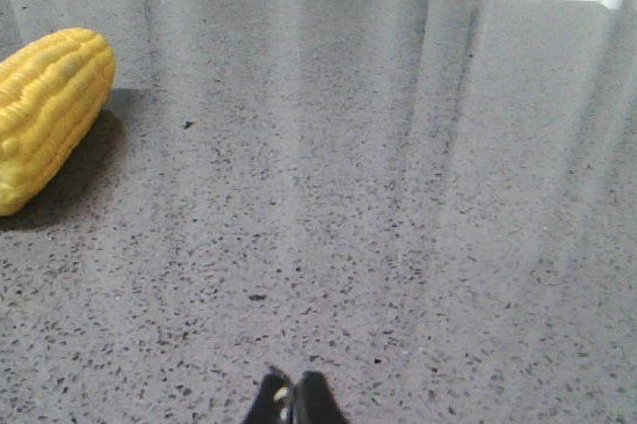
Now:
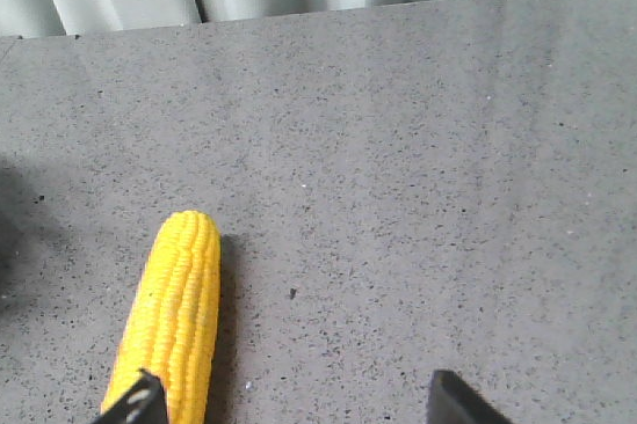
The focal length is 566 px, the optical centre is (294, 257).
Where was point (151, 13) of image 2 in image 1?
out of view
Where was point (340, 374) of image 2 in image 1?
[227, 175]
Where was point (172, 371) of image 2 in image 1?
[25, 92]
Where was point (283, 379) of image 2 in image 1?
[161, 174]
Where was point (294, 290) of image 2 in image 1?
[190, 123]
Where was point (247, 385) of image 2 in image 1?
[118, 176]
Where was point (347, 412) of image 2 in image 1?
[228, 198]
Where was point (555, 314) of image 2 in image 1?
[457, 151]
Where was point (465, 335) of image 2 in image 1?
[366, 158]
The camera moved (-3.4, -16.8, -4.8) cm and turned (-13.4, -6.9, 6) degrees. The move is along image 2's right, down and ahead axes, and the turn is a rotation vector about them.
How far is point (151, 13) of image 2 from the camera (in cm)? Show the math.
Same point in image 1: out of view, so can't triangulate
Estimated depth ≈ 59.2 cm
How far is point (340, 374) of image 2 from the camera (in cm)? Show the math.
Same point in image 1: (227, 175)
Lens distortion: small
Corrected for the turn = (227, 175) rotated by (13.4, 6.9, -6) degrees = (278, 38)
Shift in y = 38 - 374 = -336 px
Pixels from centre = 38 - 257 = -219 px
Depth = (focal length × move down - pixels from centre × move ahead) / shift = (566 × (-16.8) - (-219) × (-4.8)) / (-336) = (-9508.8 - 1051.2) / (-336) = -10560 / (-336) = 31.4 cm
